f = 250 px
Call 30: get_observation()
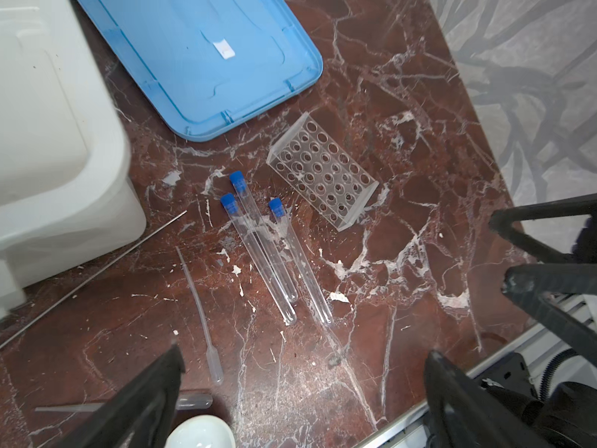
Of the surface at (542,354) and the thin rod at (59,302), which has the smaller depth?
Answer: In the depth comparison of the surface at (542,354) and the thin rod at (59,302), the closer one is the thin rod at (59,302).
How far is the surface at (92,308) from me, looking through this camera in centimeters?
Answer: The camera sees the surface at (92,308) at a depth of 24.5 cm.
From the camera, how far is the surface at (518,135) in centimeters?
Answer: The range from the camera to the surface at (518,135) is 50.1 cm.
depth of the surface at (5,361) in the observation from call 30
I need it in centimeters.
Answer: The camera is separated from the surface at (5,361) in the observation from call 30 by 21.8 cm.
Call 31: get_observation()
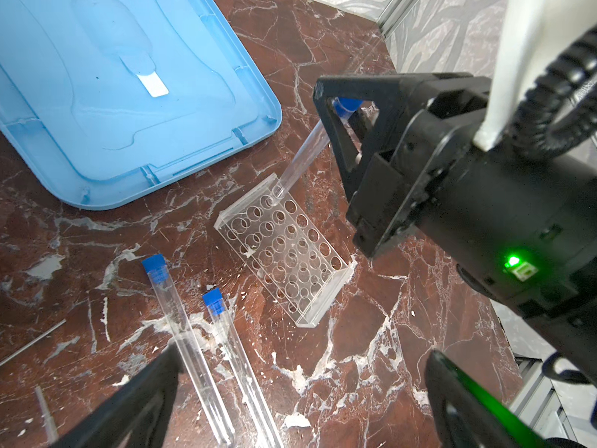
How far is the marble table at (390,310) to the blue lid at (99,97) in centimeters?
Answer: The vector from the marble table at (390,310) to the blue lid at (99,97) has a length of 38.9 cm.
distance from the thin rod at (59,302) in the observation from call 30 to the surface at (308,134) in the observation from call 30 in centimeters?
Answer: The distance separating the thin rod at (59,302) in the observation from call 30 and the surface at (308,134) in the observation from call 30 is roughly 31.1 cm.
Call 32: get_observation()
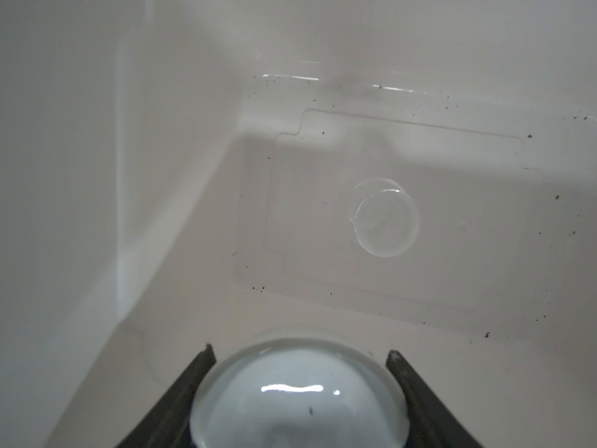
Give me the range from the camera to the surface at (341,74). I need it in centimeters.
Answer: From the look of it, the surface at (341,74) is 19.4 cm from the camera.
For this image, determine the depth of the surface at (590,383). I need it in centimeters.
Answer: In camera coordinates, the surface at (590,383) has a depth of 17.0 cm.
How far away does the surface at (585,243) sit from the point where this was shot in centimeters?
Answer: The camera sees the surface at (585,243) at a depth of 19.3 cm.
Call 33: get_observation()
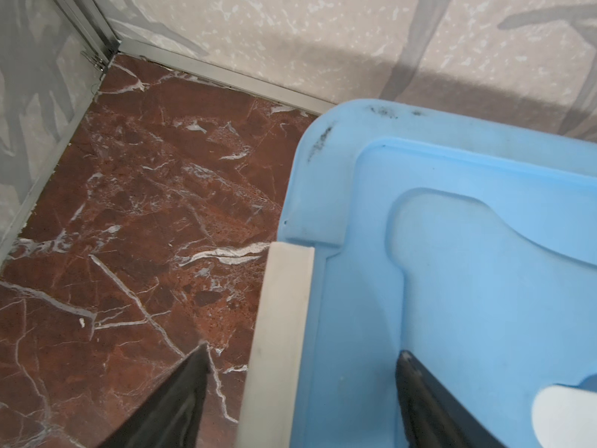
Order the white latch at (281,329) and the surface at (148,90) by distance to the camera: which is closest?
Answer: Of the white latch at (281,329) and the surface at (148,90), the shallower in depth is the white latch at (281,329).
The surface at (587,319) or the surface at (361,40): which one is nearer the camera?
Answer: Of the surface at (587,319) and the surface at (361,40), the one in front from the camera's view is the surface at (587,319).
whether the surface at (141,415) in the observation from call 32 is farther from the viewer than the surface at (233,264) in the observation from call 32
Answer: no
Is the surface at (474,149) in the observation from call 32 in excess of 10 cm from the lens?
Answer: yes
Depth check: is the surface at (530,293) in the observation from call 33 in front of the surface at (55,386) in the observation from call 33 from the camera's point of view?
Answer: yes
